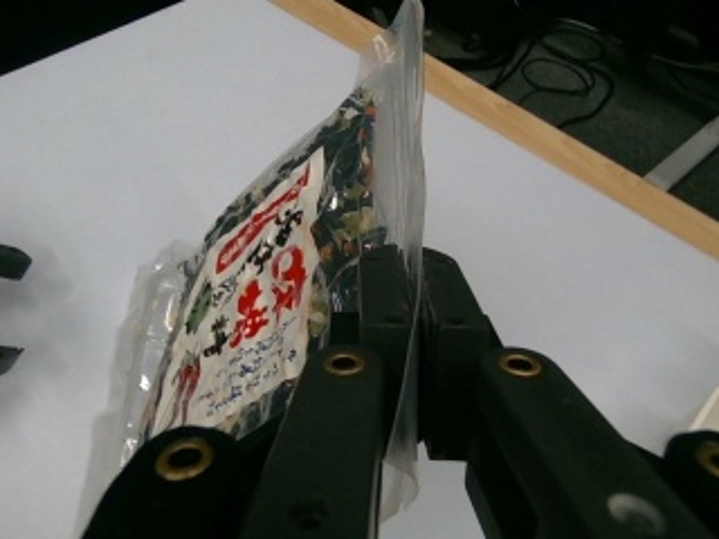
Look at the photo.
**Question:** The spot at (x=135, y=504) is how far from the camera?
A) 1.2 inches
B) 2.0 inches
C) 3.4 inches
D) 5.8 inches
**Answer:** B

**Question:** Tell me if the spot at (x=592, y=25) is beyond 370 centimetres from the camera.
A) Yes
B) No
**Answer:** B

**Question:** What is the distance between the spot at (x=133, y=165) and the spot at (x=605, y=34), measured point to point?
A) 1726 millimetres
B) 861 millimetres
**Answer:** A

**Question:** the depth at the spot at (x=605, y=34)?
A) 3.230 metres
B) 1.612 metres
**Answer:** B

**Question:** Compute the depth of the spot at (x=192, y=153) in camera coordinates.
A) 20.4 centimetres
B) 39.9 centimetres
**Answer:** B

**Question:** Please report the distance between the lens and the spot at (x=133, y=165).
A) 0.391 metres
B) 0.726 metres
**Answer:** A

